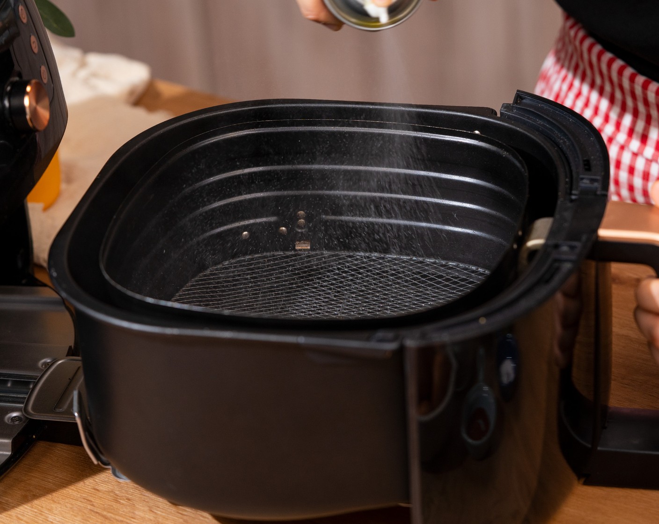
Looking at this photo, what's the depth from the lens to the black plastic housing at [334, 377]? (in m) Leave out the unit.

0.407

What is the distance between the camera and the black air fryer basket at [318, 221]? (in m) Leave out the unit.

0.569

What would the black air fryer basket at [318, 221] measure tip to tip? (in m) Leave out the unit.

0.225

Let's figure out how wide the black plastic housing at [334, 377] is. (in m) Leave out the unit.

0.213

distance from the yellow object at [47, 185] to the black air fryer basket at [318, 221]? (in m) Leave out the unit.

0.217

